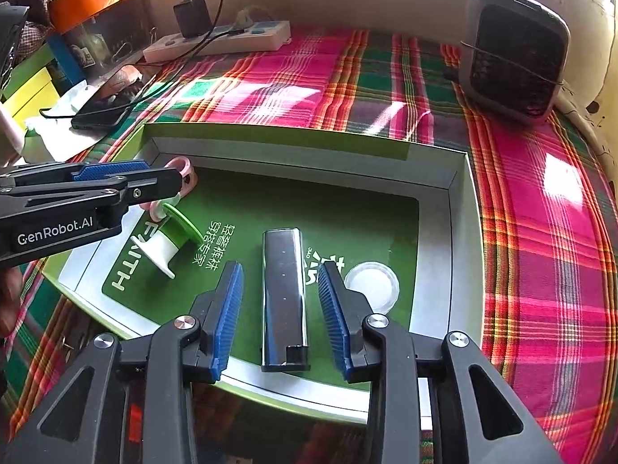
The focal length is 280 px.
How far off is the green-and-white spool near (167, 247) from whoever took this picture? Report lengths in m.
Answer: 0.142 m.
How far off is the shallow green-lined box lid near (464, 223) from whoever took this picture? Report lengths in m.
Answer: 0.128 m.
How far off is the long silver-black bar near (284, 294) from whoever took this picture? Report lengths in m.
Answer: 0.130 m.
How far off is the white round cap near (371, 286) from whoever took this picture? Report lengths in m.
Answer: 0.119 m.
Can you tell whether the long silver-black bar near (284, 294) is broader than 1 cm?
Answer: Yes.
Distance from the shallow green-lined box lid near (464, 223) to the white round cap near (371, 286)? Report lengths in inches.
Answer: 2.6 in.
